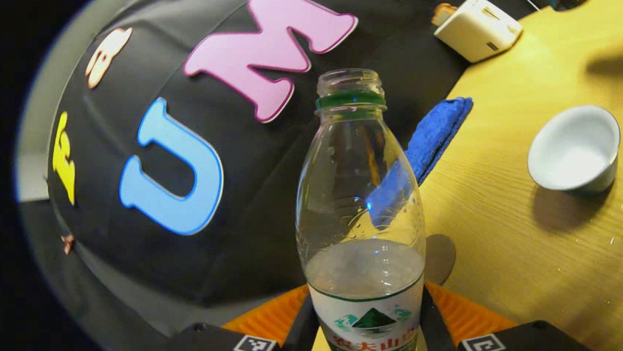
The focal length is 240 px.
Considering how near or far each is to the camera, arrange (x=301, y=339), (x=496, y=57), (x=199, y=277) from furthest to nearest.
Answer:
(x=199, y=277) > (x=496, y=57) > (x=301, y=339)

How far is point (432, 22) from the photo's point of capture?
1.473ft

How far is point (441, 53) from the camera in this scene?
47.4 centimetres

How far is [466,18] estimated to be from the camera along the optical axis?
0.31 meters

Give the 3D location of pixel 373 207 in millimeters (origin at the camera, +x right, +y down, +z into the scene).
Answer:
(24, 14, 89)

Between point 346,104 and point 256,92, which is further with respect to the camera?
point 256,92

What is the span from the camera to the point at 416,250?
0.09 m

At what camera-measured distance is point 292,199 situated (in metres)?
0.54

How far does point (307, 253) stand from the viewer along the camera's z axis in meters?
0.10

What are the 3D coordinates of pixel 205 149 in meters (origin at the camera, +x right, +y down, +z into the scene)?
(-0.241, -0.065, 0.493)

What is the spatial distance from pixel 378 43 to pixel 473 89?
25.2 cm

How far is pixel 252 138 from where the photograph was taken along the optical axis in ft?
1.63

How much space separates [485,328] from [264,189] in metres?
0.50

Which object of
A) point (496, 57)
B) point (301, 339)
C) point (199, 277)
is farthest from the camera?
point (199, 277)

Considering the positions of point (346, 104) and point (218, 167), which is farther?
point (218, 167)

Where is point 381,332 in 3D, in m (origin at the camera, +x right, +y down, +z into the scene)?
(0.028, 0.087, 0.087)

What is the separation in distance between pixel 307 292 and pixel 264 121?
423 millimetres

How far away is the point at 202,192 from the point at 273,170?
0.591 feet

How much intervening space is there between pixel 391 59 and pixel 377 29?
0.10 meters

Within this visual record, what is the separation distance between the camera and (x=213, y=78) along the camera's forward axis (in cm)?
46.5

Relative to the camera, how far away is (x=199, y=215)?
1.701ft

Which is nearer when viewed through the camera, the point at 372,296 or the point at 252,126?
the point at 372,296

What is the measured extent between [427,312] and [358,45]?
1.837ft
